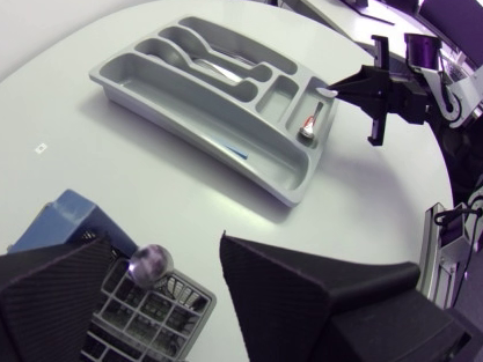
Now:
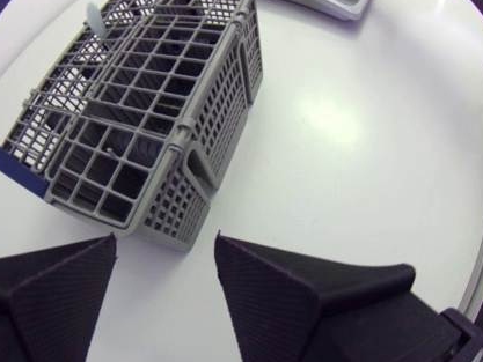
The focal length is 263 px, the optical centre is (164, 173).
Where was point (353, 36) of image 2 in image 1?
[281, 219]
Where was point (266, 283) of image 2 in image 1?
on the gripper
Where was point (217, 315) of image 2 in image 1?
out of view
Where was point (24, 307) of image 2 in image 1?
on the gripper
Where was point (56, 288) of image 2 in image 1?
on the gripper
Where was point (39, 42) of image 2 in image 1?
out of view
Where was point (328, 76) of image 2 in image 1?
hidden
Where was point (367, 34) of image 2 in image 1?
[302, 214]
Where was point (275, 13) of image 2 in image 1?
[204, 184]
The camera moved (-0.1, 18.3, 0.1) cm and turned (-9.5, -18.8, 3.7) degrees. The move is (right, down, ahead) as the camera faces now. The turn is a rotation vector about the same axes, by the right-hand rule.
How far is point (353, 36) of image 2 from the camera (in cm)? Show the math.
In image 1: (281, 219)
Lens distortion: too large to triangulate
Depth by eye ≈ 24.4 cm
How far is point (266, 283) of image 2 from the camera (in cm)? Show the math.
In image 1: it moves with the camera, so can't triangulate
Depth by eye ≈ 6.2 cm
